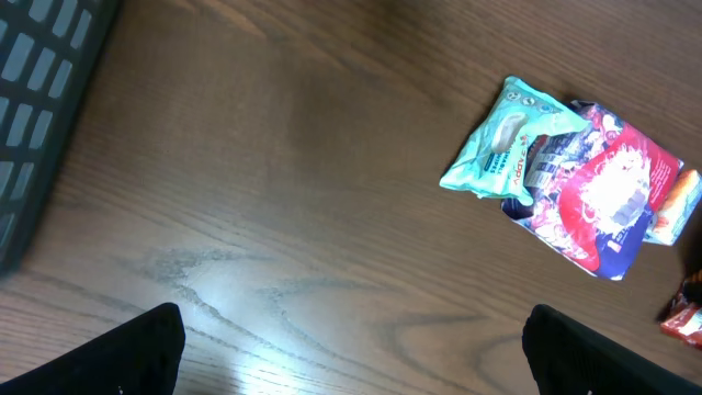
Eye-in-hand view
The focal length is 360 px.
1. Pixel (21, 211) is how far from the camera? Report lengths in meters.
0.257m
2. What's the distance from my viewpoint to pixel (421, 165)? Report lengths in meters.
0.341m
3. What distance is pixel (483, 311) from the camera at? Report lengths in meters.
0.358m
4. If you stretched a string from pixel (21, 211) straight to pixel (544, 111), how long would it be? Report lengths in meters.
0.420m
5. Figure out whether pixel (604, 47) or pixel (291, 70) is nearer the camera.
pixel (291, 70)
6. Does pixel (544, 111) fall at a range of less than 0.7m from the camera?
yes
7. distance from camera to pixel (405, 195)? Report lengths in meters.
0.339m
8. How far off is pixel (291, 70) from pixel (405, 195)? Report lengths in meters.
0.154m
